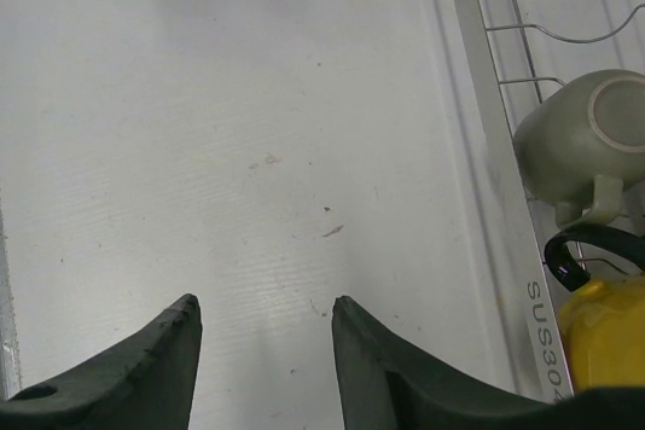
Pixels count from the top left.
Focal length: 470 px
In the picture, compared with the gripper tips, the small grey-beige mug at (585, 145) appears higher.
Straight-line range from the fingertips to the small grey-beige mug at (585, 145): 18.6 cm.
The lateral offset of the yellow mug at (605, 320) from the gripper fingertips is 15.7 cm right.
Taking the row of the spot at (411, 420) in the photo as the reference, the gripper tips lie above it.
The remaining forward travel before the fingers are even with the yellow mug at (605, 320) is 3.1 cm.
